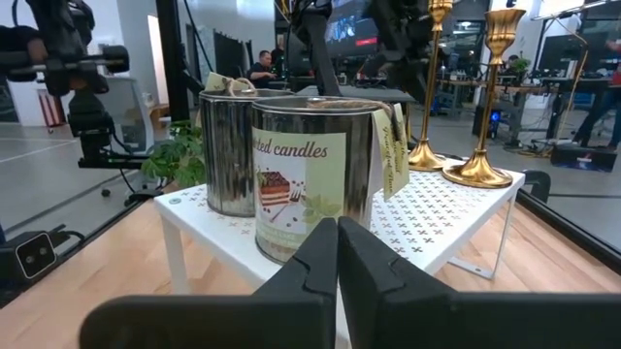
Q1. How far is the spot at pixel (317, 284) from where the picture was taken?
A1. 6.2 cm.

Q2. How far is the spot at pixel (392, 125) from where the picture was taken?
A2. 17.5 cm.

Q3. How far is the spot at pixel (193, 231) from where the picture was taken?
A3. 22.5 cm.

